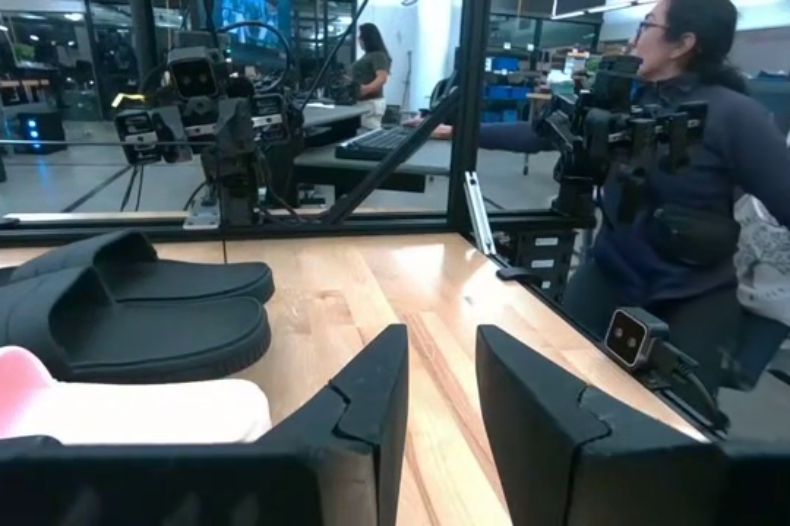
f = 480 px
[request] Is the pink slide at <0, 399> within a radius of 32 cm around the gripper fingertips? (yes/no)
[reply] yes
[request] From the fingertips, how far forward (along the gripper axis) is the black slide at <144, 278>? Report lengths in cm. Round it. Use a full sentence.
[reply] Counting only the direction the gripper points, the black slide at <144, 278> is ahead of the jaw tips by 28 cm.
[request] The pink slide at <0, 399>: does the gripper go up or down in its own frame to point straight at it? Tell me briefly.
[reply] It's down in the gripper's frame.
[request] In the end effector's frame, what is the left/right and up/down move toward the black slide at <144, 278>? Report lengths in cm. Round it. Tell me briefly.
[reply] Move 23 cm left and 9 cm down.
